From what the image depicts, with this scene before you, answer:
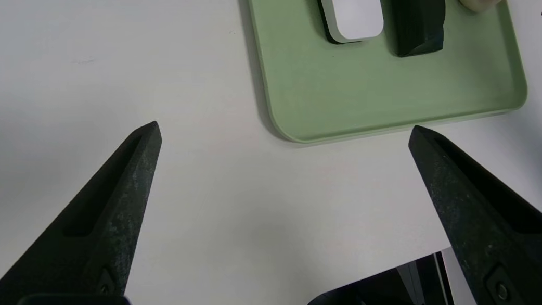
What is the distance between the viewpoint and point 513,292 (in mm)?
81

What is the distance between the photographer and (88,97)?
0.847 ft

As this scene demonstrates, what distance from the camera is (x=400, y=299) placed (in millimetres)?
437

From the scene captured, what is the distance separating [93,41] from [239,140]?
14.6 centimetres

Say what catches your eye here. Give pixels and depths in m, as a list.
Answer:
- tray [393,86]: 0.380 m

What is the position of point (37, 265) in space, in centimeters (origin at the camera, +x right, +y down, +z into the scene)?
(-4.8, 2.3, 6.7)

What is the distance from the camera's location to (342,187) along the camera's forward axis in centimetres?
34.1

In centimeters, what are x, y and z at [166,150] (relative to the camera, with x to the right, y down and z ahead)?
(-8.8, -0.2, 27.8)

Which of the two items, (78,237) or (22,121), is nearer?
(78,237)

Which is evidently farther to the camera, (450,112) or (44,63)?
(450,112)

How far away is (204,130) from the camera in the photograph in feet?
0.959

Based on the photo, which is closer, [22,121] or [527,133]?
[22,121]

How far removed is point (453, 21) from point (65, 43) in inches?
17.41

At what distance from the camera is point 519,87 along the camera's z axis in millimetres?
463

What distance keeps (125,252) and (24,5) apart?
0.852 ft

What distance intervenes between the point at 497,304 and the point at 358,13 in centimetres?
30.7

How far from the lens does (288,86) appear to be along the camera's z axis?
0.328 metres

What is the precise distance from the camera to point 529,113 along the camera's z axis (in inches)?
18.63
